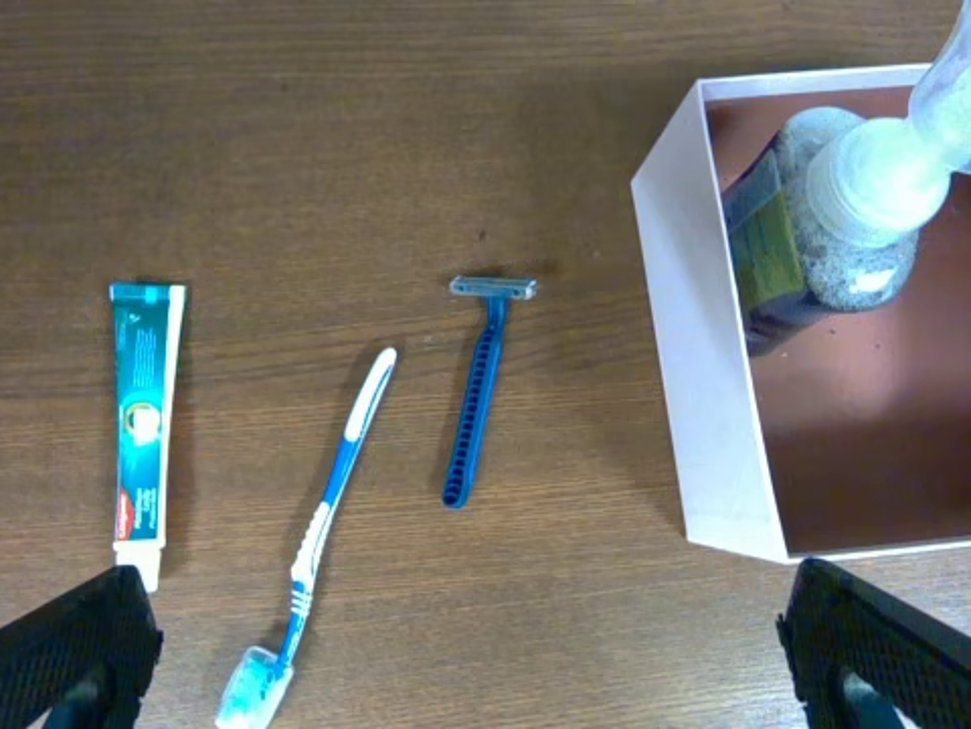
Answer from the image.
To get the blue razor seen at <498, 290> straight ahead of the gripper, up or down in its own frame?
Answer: down
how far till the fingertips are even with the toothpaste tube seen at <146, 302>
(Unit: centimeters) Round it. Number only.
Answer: 23
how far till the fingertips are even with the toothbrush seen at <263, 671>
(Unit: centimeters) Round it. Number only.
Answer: 13
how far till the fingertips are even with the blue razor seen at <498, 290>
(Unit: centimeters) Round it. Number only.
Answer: 24
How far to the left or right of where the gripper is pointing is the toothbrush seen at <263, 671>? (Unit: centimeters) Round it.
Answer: left 9
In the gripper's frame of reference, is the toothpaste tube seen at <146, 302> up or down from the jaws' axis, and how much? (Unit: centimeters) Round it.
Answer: down 4
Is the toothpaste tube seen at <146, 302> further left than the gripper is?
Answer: Yes.
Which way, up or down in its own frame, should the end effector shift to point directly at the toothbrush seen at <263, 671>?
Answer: down
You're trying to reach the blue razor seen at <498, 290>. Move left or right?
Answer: right
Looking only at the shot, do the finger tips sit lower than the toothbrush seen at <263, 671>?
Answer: No.
